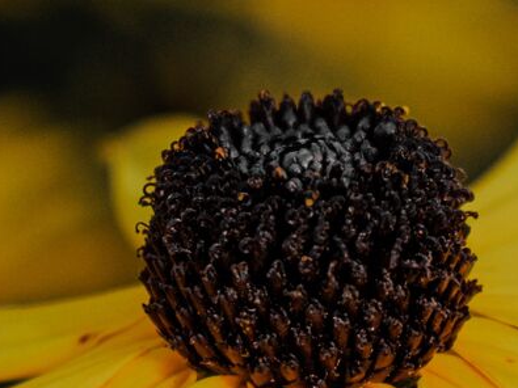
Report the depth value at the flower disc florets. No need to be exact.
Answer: Around 112 mm.
